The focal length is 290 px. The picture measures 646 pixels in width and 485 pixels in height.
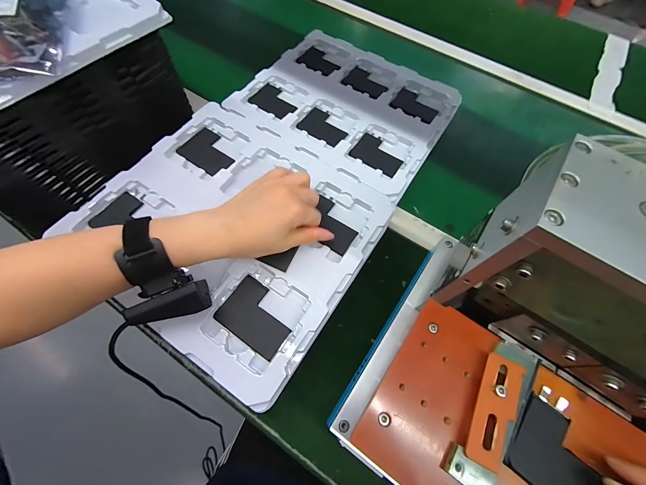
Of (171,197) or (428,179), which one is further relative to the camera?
(428,179)

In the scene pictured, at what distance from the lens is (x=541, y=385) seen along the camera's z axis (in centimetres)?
23.4

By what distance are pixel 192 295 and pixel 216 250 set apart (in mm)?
47

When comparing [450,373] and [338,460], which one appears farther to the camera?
[338,460]

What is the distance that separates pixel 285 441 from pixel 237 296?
0.162 m

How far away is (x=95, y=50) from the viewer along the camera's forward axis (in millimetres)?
319

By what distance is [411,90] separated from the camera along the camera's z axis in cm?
52.1

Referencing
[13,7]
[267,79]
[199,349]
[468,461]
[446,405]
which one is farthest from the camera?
[267,79]

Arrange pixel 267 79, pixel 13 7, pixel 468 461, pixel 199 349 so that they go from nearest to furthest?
1. pixel 468 461
2. pixel 199 349
3. pixel 13 7
4. pixel 267 79

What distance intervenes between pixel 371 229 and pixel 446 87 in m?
0.348

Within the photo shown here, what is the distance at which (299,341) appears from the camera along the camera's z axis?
290mm

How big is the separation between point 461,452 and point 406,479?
45mm

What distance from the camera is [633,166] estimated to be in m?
0.161

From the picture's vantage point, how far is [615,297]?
14.9 cm

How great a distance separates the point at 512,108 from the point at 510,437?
0.618 meters

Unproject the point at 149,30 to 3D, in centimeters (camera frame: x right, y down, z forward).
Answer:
(-21.6, -26.4, 35.6)

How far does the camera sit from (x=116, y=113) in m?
0.386

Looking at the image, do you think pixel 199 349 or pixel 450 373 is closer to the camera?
pixel 450 373

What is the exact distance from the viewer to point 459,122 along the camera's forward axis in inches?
21.73

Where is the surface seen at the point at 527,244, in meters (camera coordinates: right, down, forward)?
(0.112, 0.001, 0.156)

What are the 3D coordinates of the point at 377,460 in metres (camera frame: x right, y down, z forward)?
(0.040, 0.162, 0.213)

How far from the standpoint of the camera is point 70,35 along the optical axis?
320 mm

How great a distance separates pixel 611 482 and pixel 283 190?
1.087 feet
